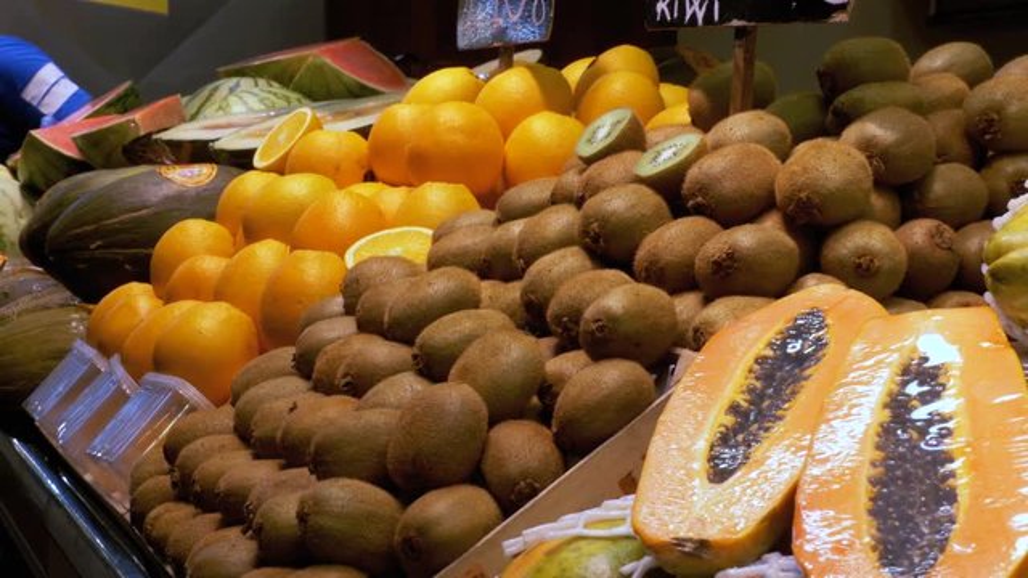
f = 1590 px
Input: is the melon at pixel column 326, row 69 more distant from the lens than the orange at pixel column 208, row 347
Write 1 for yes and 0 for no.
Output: 1
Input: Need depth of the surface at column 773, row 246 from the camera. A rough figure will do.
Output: 36 inches
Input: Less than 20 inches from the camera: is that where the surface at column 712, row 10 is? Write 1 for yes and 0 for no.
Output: 0
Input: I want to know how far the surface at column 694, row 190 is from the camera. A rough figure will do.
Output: 38 inches
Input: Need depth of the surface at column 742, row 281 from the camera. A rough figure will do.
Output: 36 inches
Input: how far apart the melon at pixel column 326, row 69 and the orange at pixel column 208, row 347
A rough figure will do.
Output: 34 inches
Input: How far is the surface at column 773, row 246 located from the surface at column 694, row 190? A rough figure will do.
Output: 3 inches
